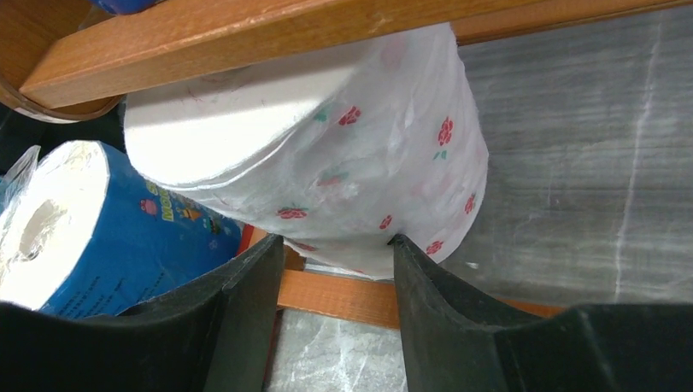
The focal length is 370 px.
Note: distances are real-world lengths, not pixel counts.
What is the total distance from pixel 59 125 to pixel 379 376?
1.051ft

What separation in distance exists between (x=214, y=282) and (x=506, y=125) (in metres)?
0.18

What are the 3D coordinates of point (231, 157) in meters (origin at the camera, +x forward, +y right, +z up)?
(0.094, -0.029, 0.010)

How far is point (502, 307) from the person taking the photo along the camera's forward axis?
7.6cm

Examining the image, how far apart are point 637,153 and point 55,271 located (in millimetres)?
278

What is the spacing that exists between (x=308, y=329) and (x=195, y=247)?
8.3cm

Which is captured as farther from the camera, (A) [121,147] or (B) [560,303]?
(A) [121,147]

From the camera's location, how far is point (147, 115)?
11.5cm

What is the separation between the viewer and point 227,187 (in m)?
0.10

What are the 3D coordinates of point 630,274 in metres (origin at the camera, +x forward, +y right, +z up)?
(0.153, 0.119, -0.033)

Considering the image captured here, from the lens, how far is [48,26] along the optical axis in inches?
4.49

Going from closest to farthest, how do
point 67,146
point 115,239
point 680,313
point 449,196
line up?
point 680,313
point 449,196
point 115,239
point 67,146

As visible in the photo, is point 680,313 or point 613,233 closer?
point 680,313

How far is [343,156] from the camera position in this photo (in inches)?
4.04

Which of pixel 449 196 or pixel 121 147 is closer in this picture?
pixel 449 196

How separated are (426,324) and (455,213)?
0.288ft

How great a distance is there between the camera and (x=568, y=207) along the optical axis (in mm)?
174

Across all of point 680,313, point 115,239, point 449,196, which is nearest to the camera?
point 680,313

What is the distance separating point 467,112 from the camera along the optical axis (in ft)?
0.45

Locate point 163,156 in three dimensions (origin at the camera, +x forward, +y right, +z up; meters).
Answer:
(0.106, -0.052, 0.011)

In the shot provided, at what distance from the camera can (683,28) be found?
17.9cm

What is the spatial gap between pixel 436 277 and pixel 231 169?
59 millimetres

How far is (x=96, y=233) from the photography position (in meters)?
0.17
